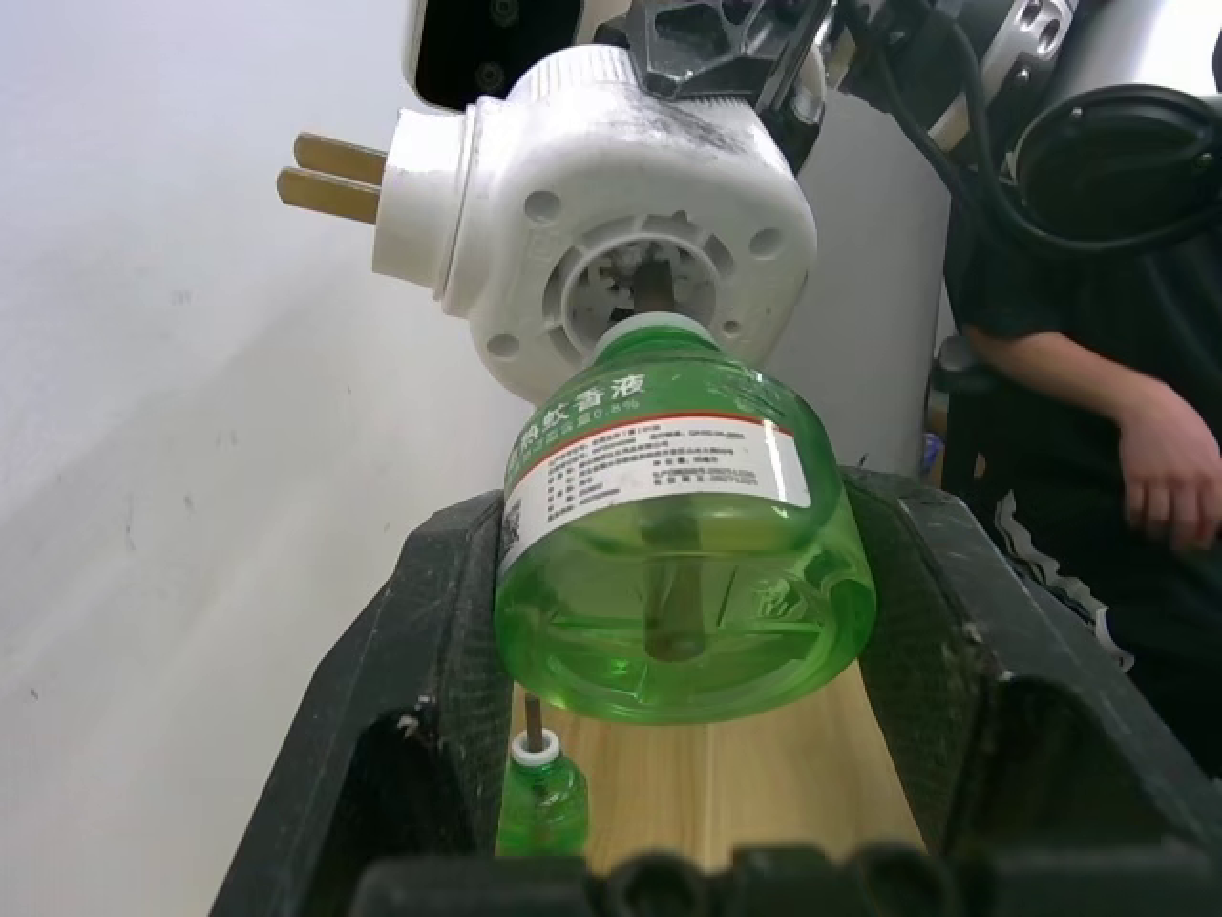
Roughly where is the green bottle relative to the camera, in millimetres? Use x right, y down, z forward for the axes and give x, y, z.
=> (7, 13, 75)
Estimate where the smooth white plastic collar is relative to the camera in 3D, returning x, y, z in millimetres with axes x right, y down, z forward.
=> (6, -18, 101)
